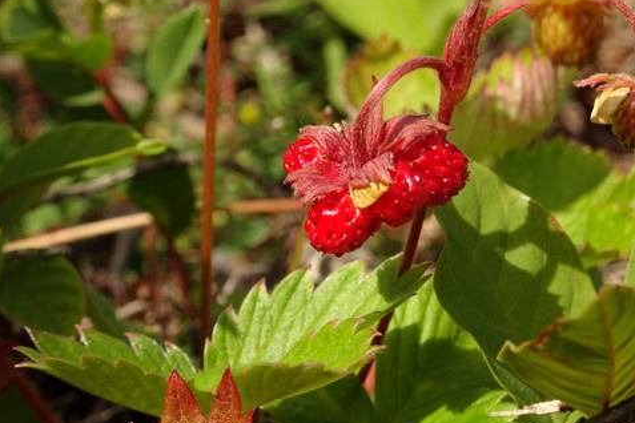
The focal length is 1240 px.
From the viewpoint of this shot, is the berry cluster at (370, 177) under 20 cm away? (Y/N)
Y
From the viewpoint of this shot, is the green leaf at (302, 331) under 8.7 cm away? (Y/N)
N
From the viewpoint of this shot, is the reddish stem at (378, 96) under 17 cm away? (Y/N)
Y
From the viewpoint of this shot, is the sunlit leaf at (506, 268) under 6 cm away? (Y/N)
N
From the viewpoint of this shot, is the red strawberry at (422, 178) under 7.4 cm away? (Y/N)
N
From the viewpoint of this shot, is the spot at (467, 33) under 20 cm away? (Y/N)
Y
